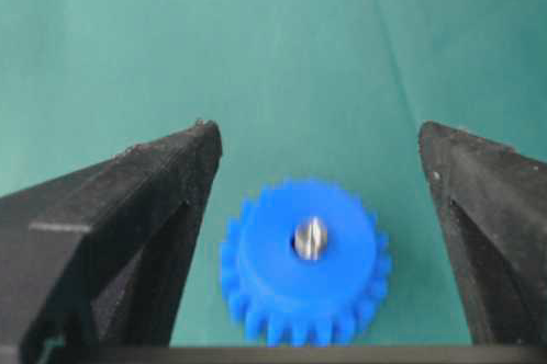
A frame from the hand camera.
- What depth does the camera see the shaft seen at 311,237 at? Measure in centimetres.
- About 25.1 centimetres from the camera.
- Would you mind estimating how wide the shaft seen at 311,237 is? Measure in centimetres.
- roughly 1.2 centimetres
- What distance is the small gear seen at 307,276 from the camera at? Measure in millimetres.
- Somewhere near 246 millimetres.
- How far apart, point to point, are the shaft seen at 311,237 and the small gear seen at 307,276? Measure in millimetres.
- About 14 millimetres.
